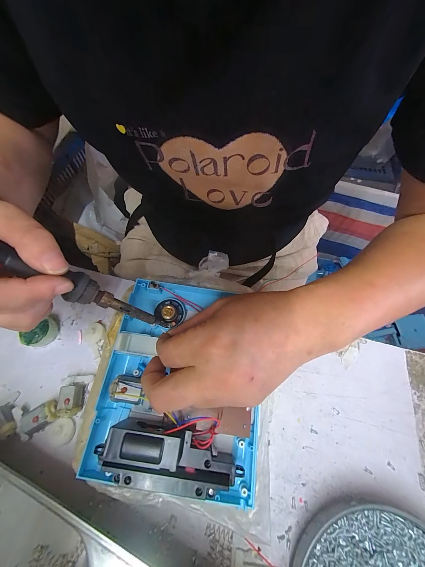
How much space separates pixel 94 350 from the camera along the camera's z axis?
23.7cm

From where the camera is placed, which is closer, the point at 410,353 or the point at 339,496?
the point at 339,496

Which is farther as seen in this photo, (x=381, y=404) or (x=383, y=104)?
(x=381, y=404)

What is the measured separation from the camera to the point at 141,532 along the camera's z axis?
0.177 m

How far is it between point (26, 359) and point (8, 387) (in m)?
0.028

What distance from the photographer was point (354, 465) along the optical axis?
19.8 centimetres

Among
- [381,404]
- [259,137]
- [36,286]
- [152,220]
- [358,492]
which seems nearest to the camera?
[36,286]

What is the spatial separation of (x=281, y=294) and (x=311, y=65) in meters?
0.139

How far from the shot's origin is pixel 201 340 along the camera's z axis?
0.458 ft

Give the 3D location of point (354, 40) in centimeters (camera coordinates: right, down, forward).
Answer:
(7.7, -13.1, 11.7)

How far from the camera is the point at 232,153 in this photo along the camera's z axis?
16.7 centimetres

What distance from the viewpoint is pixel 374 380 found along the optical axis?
0.749ft

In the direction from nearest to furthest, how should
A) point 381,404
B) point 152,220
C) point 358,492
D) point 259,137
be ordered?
point 259,137
point 358,492
point 381,404
point 152,220

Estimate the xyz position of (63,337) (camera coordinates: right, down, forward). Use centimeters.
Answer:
(-16.8, 6.1, 24.4)

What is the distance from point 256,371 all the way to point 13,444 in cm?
23.4

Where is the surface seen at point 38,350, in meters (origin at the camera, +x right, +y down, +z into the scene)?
(-0.192, 0.074, 0.239)

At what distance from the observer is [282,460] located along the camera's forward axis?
199 millimetres

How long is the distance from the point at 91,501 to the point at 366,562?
0.224 metres

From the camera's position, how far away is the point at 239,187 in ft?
0.655

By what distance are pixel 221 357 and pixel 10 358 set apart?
0.811 feet

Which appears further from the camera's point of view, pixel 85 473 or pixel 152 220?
pixel 152 220

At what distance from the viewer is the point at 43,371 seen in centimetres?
22.8

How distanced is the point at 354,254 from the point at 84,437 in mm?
988
